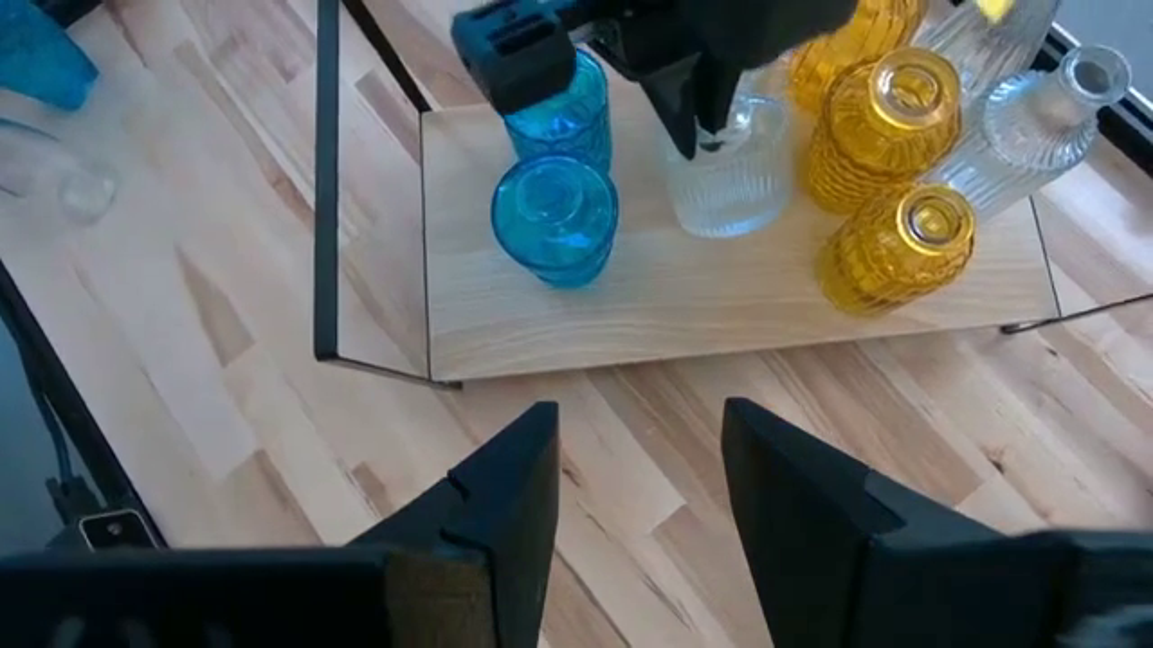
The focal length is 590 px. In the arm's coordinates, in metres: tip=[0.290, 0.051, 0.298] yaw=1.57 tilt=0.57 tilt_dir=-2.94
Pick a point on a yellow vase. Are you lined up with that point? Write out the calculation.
Yellow vase: pixel (887, 132)
Going straight down, the gripper lands at: (660, 439)
Offset right in the picture ≈ 0.120 m
Offset up in the picture ≈ 0.153 m
Picture right, in the arm's axes = (cos(yaw), sin(yaw)) = (cos(1.57), sin(1.57)) = (0.001, 1.000)
Picture up, in the arm's axes = (-sin(yaw), cos(yaw)) = (-1.000, 0.001)
Move = offset right · picture right + offset up · picture up = 0.120 · (0.001, 1.000) + 0.153 · (-1.000, 0.001) = (-0.153, 0.120) m
Target = tip + move = (0.290, 0.051) + (-0.153, 0.120) = (0.137, 0.171) m
Distance to move = √((-0.153)² + 0.120²) = 0.194 m
Lined up (within 0.02 m)? 0.194 ≥ 0.02, so no
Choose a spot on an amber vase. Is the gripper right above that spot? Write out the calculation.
Amber vase: pixel (883, 26)
Going straight down, the gripper lands at: (660, 439)
Offset right in the picture ≈ 0.127 m
Offset up in the picture ≈ 0.221 m
Picture right, in the arm's axes = (cos(yaw), sin(yaw)) = (cos(1.57), sin(1.57)) = (0.001, 1.000)
Picture up, in the arm's axes = (-sin(yaw), cos(yaw)) = (-1.000, 0.001)
Move = offset right · picture right + offset up · picture up = 0.127 · (0.001, 1.000) + 0.221 · (-1.000, 0.001) = (-0.221, 0.127) m
Target = tip + move = (0.290, 0.051) + (-0.221, 0.127) = (0.069, 0.178) m
Distance to move = √((-0.221)² + 0.127²) = 0.255 m
Lined up (within 0.02 m)? 0.255 ≥ 0.02, so no
